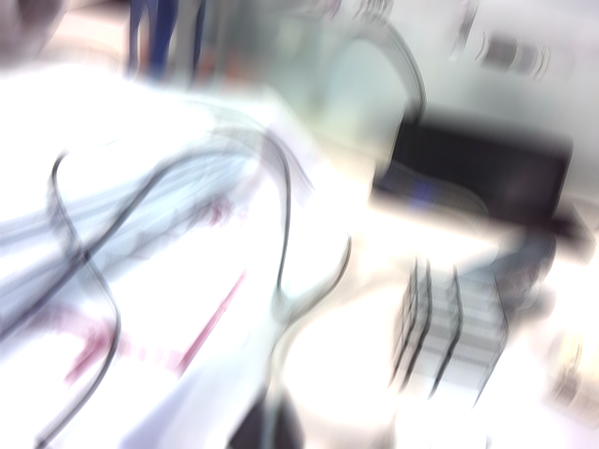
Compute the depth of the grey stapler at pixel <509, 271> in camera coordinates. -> 14.5in.
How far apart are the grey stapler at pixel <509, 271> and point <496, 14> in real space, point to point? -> 20.3in.
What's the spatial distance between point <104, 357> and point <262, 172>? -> 10.0in.
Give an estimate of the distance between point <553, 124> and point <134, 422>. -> 23.8in.
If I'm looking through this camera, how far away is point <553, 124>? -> 23.8in.
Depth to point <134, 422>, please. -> 9.1in.
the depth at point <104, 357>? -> 10.0in.
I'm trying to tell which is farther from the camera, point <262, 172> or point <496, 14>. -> Point <496, 14>.
